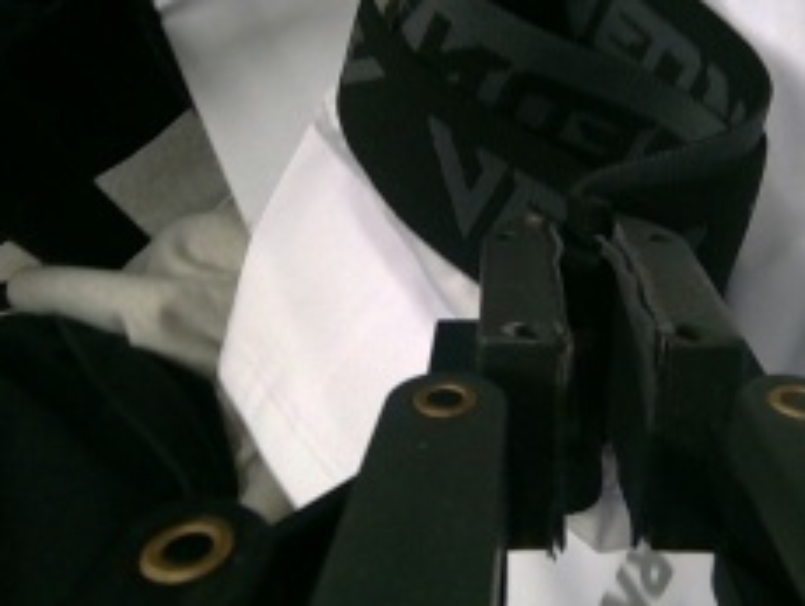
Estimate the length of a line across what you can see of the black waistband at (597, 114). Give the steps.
Physical span ≈ 8.3 cm
Opposite edges: (352, 53), (766, 157)
Span in the image = √((766 − 352)² + (157 − 53)²) = 427 px
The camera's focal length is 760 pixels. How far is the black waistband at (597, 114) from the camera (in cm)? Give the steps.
Depth = focal length × physical span ÷ span in the image = 760 × 8.3 ÷ 427 = 14.8 cm
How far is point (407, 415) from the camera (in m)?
0.067
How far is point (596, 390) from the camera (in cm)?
8.9
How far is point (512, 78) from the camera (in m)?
0.135
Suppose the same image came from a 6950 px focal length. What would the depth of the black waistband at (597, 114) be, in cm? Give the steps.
Depth = focal length × physical span ÷ span in the image = 6950 × 8.3 ÷ 427 = 135.1 cm
